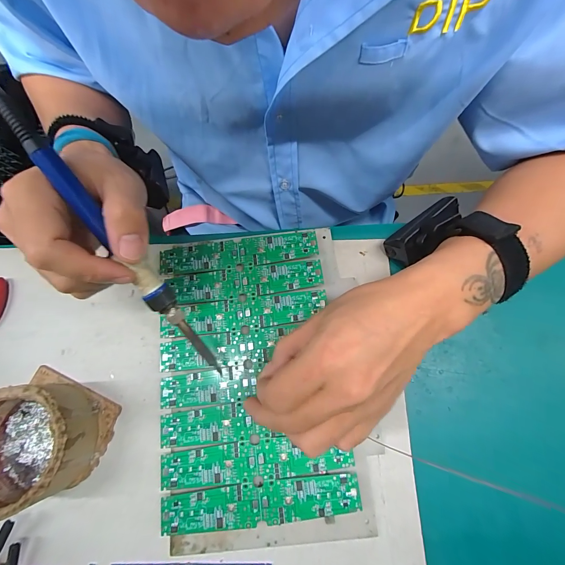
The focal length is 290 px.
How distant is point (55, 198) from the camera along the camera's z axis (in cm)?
16.8

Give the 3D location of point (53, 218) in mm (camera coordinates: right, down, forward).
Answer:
(-127, -36, 162)

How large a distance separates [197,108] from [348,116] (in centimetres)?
14.5

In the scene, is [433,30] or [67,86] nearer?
[433,30]

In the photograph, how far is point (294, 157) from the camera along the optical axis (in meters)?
0.33

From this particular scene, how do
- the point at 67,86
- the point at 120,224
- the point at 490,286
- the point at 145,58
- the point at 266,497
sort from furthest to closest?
the point at 67,86 → the point at 145,58 → the point at 266,497 → the point at 490,286 → the point at 120,224

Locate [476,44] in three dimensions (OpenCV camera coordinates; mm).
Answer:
(135, -165, 201)

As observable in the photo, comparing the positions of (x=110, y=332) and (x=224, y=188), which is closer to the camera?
(x=110, y=332)

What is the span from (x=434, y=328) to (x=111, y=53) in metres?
0.32

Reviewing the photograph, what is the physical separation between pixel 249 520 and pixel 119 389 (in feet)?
0.49

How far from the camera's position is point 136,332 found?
0.876ft

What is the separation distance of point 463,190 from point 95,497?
1287 millimetres

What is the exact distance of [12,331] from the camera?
27.0 centimetres

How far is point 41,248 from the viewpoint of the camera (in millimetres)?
152

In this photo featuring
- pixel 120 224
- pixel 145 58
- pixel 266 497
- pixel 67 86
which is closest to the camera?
pixel 120 224

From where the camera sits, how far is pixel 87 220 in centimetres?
17.8

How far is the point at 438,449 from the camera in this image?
279mm

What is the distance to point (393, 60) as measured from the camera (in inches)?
8.41

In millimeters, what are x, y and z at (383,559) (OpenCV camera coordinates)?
(73, 200, 206)

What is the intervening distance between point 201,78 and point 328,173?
6.38 inches

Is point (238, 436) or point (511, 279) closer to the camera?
point (511, 279)

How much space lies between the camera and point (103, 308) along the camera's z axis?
27.5cm

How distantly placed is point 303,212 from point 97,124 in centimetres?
24.1
